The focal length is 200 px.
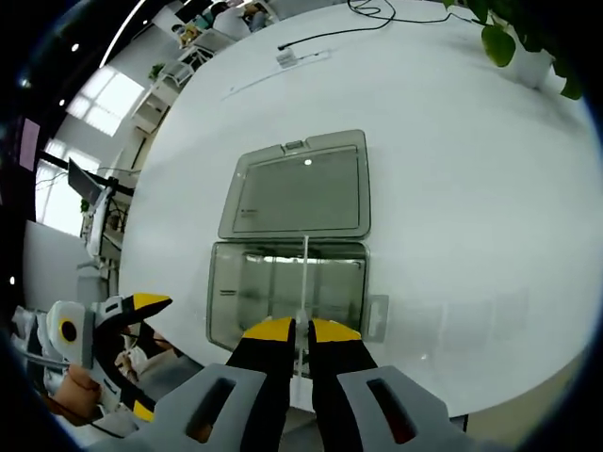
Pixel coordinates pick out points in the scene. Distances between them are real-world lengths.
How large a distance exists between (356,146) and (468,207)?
5.29 inches

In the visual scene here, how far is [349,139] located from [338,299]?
0.540 ft

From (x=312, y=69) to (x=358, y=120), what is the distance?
0.628 feet

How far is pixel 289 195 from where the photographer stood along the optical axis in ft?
0.682

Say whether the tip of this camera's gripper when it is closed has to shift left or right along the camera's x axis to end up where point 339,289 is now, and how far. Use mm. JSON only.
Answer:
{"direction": "right", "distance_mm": 32}

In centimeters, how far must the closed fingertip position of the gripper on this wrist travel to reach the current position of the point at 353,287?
7.1

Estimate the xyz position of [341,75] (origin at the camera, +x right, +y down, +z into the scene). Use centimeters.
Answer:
(6.7, -26.3, 25.9)

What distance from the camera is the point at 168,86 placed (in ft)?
7.099

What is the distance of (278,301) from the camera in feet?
0.686

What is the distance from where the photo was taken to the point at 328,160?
0.202 metres

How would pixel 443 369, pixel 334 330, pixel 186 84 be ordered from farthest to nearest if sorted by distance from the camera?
pixel 186 84 → pixel 443 369 → pixel 334 330

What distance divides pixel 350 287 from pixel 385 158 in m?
0.144

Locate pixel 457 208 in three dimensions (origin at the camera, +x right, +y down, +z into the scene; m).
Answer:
(0.155, -0.022, 0.154)

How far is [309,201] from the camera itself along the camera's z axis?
19.6 cm

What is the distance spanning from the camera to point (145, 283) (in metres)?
0.361

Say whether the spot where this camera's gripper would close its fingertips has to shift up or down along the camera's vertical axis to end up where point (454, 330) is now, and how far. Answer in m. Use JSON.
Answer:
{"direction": "down", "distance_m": 0.032}

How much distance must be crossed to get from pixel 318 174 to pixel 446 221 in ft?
0.458

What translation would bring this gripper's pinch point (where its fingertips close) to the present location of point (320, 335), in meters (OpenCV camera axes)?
(0.005, -0.008, -0.035)

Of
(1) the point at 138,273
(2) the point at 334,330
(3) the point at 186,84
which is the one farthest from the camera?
(3) the point at 186,84

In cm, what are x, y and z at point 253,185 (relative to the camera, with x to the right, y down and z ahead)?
(-5.9, -5.4, 23.3)

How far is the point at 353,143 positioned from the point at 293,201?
8.8cm

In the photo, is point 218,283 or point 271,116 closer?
point 218,283

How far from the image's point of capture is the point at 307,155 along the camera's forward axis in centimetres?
21.4

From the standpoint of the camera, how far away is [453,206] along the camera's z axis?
0.156 metres

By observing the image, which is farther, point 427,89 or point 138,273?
point 138,273

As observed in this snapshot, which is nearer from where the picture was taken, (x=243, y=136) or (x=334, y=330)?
(x=334, y=330)

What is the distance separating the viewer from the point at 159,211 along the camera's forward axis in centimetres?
39.1
